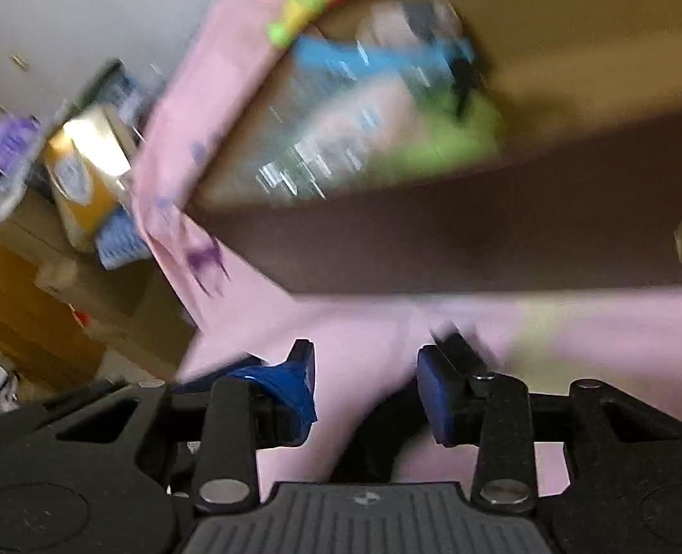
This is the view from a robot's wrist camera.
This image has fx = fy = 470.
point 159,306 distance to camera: 48 inches
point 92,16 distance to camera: 38 inches
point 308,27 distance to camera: 13 inches
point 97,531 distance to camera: 2 inches
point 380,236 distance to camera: 7 inches
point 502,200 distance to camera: 5 inches
